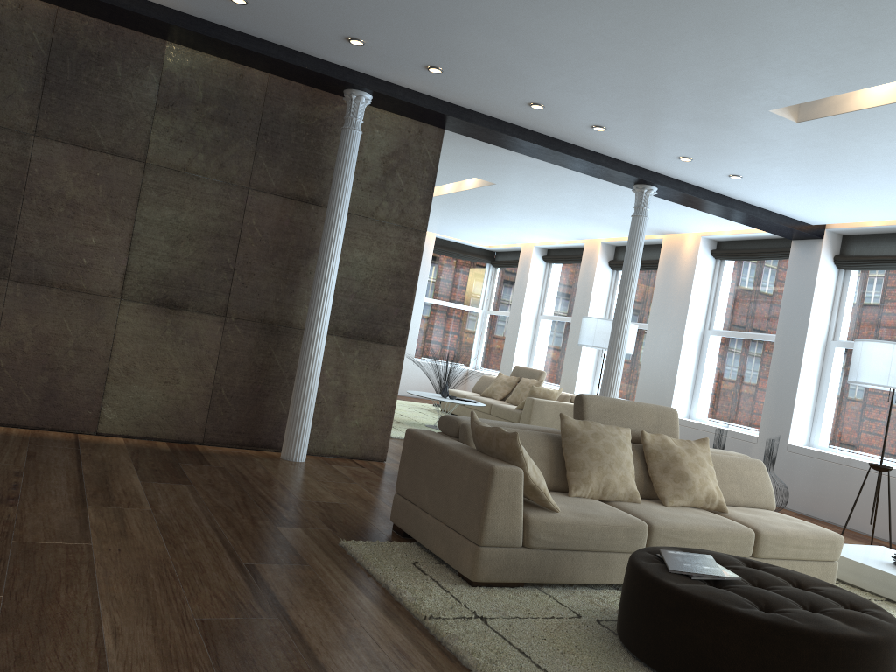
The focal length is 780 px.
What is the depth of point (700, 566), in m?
3.205
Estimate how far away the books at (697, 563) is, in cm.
322.3
